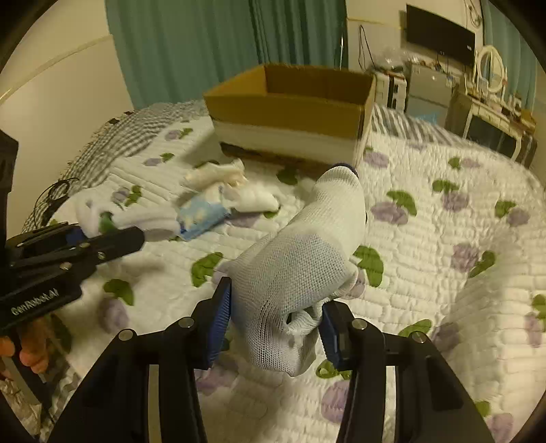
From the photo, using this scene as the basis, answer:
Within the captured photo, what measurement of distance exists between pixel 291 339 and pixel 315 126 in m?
0.22

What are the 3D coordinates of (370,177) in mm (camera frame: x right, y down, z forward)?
(140, -73, 272)

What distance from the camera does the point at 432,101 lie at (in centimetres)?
108.5

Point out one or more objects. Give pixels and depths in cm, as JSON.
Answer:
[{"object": "white knit sock", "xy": [307, 252], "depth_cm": 8.8}]

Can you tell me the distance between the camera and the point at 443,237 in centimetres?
19.4

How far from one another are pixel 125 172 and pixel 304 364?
410 millimetres

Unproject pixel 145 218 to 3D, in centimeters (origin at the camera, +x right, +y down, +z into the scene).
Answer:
(-9.5, -0.7, 13.7)

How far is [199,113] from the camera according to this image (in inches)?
19.78

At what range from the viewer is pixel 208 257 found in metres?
0.22

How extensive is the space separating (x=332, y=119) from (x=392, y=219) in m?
0.14

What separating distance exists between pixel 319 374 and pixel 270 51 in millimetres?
2414

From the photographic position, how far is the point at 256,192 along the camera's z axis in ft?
0.75

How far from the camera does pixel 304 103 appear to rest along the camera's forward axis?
0.20 meters

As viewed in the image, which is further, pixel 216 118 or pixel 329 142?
pixel 216 118

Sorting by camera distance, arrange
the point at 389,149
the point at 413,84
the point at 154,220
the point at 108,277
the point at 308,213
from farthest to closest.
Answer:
the point at 413,84
the point at 389,149
the point at 108,277
the point at 154,220
the point at 308,213

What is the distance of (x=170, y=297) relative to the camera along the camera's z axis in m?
0.18

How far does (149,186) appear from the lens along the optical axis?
11.93 inches

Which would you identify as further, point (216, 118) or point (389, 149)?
point (389, 149)
